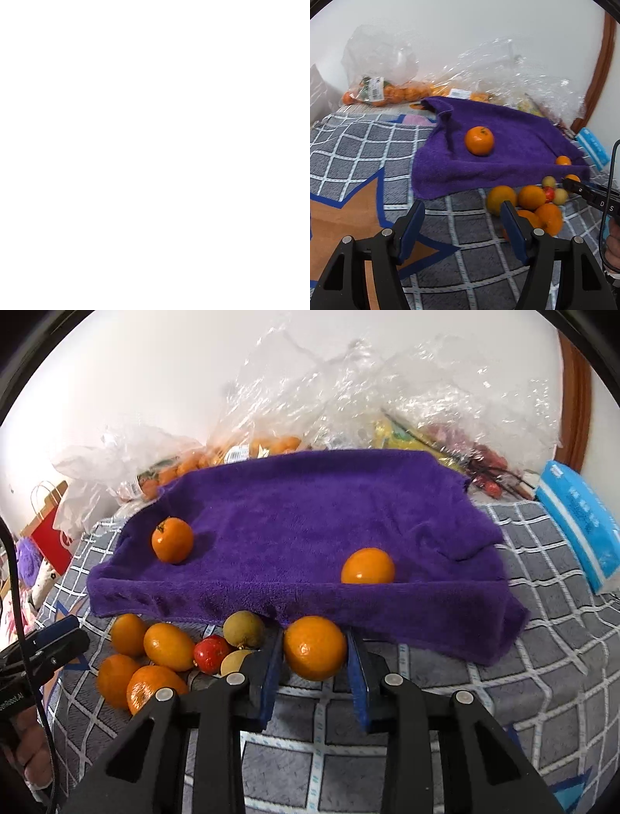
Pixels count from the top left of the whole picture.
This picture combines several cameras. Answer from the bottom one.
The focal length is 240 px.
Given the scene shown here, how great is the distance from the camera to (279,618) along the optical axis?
0.457ft

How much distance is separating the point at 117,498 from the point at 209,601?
56.6cm

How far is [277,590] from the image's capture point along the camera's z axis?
127 mm

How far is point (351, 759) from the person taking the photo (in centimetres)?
8.9

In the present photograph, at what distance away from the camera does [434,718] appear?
0.06 meters

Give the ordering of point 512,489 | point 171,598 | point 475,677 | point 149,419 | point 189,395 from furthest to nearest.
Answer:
point 149,419, point 189,395, point 512,489, point 171,598, point 475,677

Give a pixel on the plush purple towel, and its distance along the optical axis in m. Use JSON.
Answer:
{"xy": [310, 511], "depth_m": 0.228}

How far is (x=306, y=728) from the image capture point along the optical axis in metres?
0.10

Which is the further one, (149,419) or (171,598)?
(149,419)

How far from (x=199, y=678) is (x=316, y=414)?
353 millimetres

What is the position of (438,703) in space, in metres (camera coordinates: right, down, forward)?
(0.043, 0.046, 0.067)

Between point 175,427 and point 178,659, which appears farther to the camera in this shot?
point 175,427

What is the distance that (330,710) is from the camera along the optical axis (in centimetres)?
10.7

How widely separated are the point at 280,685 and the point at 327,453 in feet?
0.81

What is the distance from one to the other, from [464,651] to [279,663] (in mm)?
103

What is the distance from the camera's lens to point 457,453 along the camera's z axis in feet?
0.76

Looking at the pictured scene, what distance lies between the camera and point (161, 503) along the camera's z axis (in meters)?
0.22

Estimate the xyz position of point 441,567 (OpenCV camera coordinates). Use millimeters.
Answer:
(92, -5, 157)
